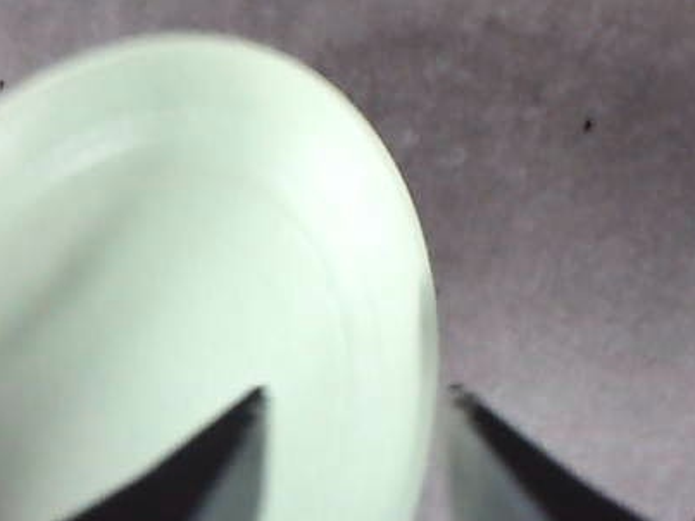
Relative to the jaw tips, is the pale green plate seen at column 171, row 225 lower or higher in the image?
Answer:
higher
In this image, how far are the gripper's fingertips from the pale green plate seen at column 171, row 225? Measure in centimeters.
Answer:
12.9
